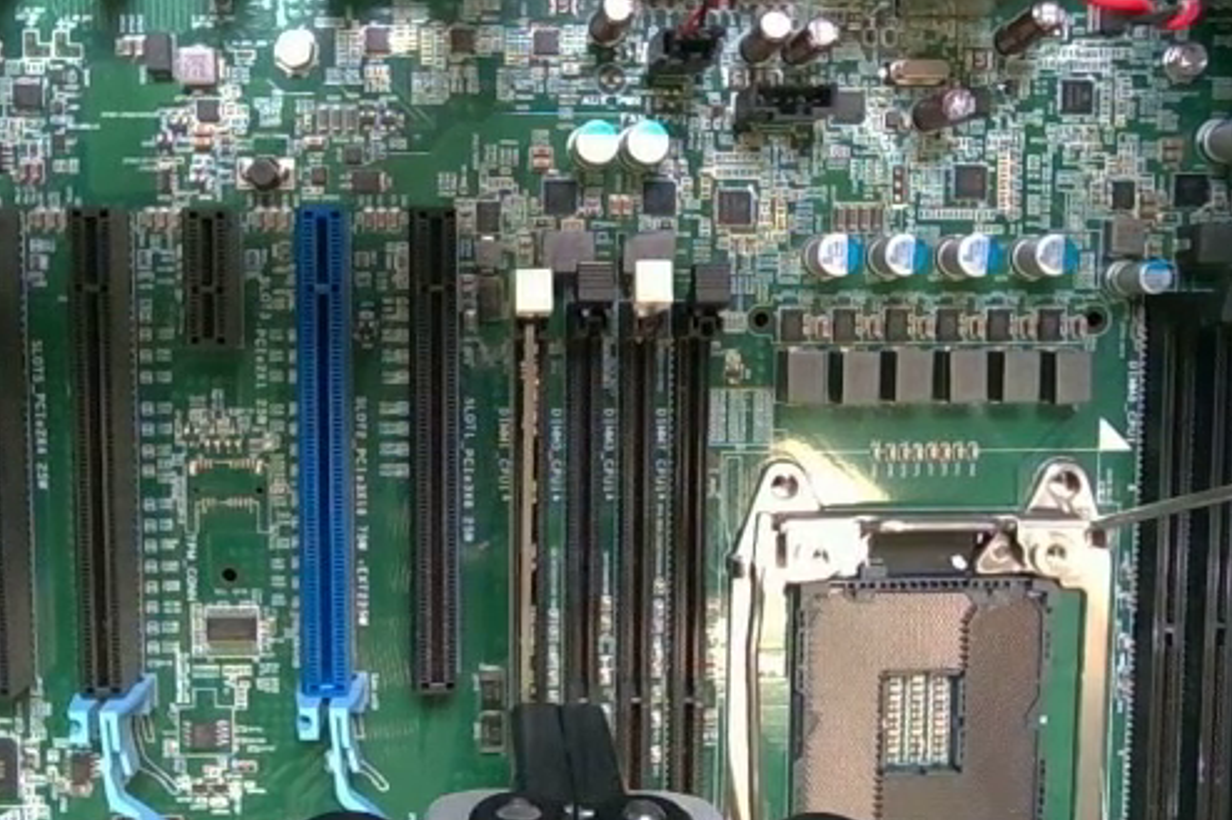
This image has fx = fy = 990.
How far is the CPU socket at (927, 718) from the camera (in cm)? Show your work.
True size ≈ 4.9 cm
Edges: (796, 715), (1036, 722)
Size in the image = √((1036 - 796)² + (722 - 715)²) = 240 px
Distance = focal length × true size / size in the image = 990 × 4.9 / 240 = 20.2 cm
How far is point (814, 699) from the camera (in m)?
0.194
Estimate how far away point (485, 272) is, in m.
0.188
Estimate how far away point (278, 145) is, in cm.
18.6
